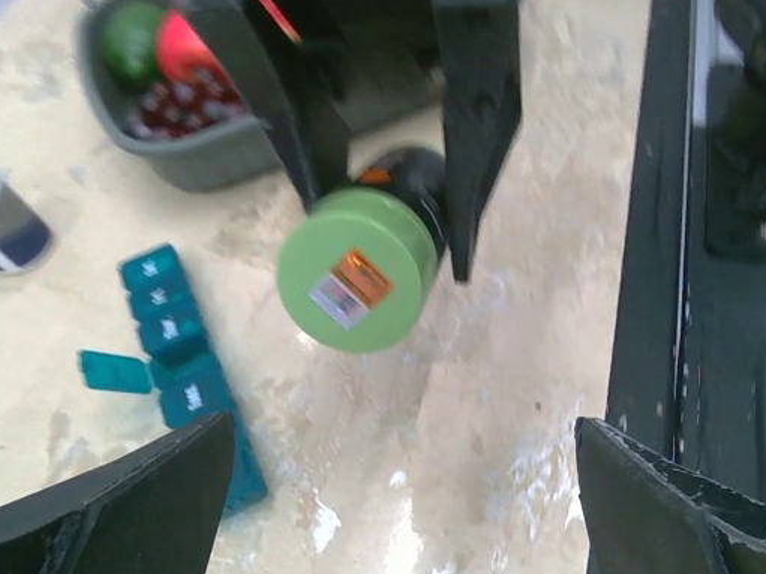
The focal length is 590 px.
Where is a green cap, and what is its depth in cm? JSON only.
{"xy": [357, 266], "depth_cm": 18.4}
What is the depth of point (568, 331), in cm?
36.9
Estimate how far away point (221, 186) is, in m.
0.457
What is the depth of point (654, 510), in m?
0.097
